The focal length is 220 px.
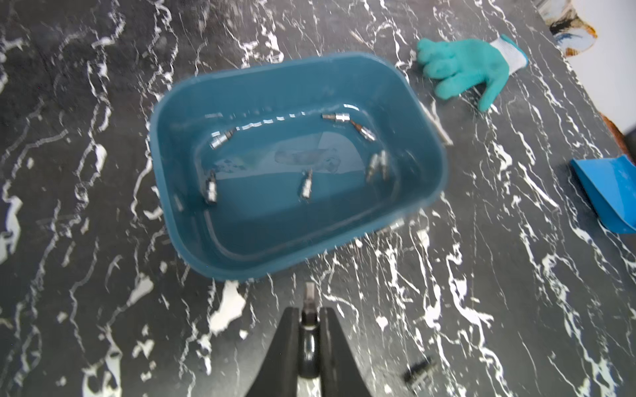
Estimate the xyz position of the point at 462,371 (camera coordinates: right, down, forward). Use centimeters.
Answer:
(15.1, 16.5, 22.1)

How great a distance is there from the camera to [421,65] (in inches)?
13.57

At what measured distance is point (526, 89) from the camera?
382mm

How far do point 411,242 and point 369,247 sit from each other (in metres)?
0.05

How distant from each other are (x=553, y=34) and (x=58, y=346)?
2.831ft

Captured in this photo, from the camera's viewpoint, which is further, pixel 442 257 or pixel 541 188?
pixel 541 188

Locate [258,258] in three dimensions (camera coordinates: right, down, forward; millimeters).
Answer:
(-50, 57, 210)

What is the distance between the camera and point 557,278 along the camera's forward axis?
0.905ft

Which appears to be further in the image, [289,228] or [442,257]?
[442,257]

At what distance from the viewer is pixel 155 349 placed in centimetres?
18.0

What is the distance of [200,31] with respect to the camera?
28.7cm

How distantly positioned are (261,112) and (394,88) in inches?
6.09

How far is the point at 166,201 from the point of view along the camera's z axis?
0.504 ft

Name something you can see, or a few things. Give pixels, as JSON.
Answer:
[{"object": "storage box", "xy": [240, 264]}]

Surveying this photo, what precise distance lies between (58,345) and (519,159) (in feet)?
1.80

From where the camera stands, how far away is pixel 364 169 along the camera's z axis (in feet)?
0.87

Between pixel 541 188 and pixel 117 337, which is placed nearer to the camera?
pixel 117 337

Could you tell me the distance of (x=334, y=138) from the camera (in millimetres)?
270
